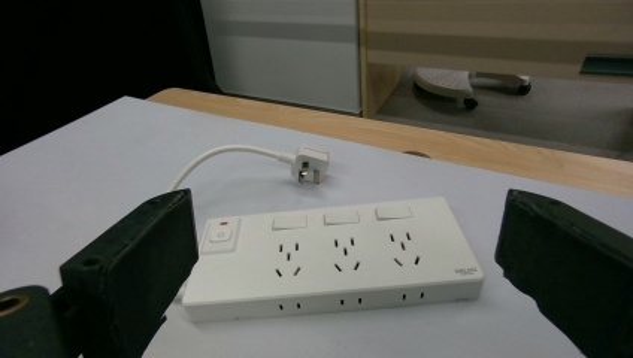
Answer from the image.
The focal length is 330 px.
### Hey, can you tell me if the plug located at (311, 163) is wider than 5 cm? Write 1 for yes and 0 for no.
0

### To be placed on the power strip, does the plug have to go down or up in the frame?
Down

